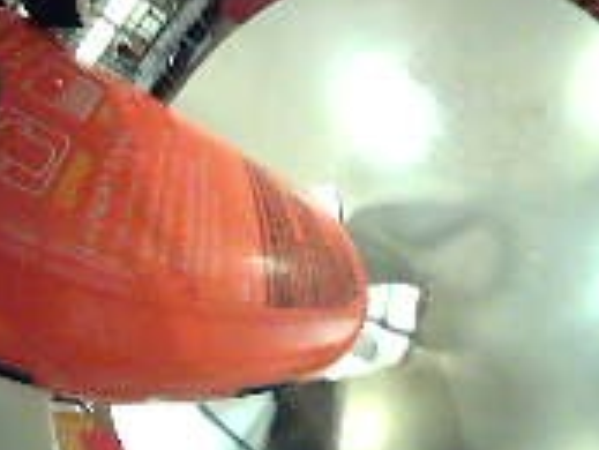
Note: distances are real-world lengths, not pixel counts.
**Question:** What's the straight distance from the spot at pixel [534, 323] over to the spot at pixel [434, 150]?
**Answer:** 13.3 centimetres

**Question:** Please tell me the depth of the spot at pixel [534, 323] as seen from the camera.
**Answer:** 10.6 centimetres

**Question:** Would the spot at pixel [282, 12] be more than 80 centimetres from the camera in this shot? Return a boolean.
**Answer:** False

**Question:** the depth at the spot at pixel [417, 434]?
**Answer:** 13.1 centimetres

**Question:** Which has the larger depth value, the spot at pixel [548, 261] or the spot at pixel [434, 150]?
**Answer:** The spot at pixel [434, 150]

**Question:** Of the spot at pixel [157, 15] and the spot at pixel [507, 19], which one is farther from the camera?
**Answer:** The spot at pixel [157, 15]

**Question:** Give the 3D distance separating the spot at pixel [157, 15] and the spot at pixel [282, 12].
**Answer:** 513.9 centimetres

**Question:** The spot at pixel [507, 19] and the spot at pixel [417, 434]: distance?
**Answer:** 33.7 centimetres

